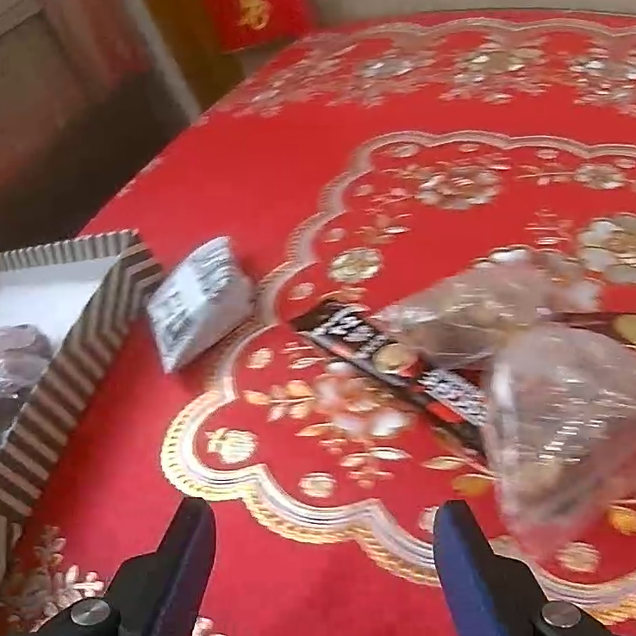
**Question:** Starting at the middle of the photo, does the path to the red cloth located at (501,169) head away from or towards the right border?
**Answer:** Towards

**Question:** If the red cloth located at (501,169) were pushed sideways toward the image's nearest edge, would it go right or left?
**Answer:** Right

**Question:** If a reach ended at the long dark bar instead of the silver packet located at (200,302), which way must the arm go to fix it, right or left?
**Answer:** Left

**Question:** Cropping away the half of the image without the part of the striped-rim white tray located at (53,376), which half would be kept, right or left?
**Answer:** Left

**Question:** If the long dark bar and the silver packet located at (200,302) swapped places, on which side of the long dark bar would the silver packet located at (200,302) then be in the image, left or right?
**Answer:** Right

